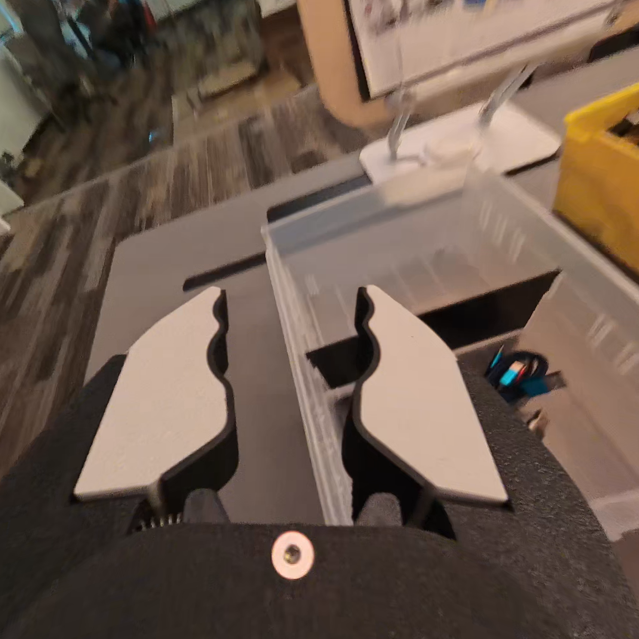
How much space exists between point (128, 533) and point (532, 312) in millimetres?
328

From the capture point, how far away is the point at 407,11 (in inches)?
12.42

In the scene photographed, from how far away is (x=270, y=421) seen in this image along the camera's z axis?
1.097 ft

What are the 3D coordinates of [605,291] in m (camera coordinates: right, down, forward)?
(0.182, -0.018, 0.236)

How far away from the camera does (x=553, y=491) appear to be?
0.07 meters

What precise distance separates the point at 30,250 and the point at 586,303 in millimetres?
2908

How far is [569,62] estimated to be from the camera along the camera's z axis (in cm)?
181.7

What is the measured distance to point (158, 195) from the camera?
2.15 metres

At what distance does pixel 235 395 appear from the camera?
0.36m

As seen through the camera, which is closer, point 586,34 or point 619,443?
point 619,443

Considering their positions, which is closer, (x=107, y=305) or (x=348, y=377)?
(x=348, y=377)

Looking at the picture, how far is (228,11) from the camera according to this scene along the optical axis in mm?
4635

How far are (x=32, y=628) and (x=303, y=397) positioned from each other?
0.19 meters

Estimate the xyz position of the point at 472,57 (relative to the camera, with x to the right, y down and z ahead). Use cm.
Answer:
(14.4, -25.2, 33.8)

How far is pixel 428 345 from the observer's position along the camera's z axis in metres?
0.10

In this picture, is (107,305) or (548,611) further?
(107,305)

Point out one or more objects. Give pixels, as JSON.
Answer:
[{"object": "clear bin", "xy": [288, 328]}]

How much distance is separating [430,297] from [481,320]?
0.09 metres
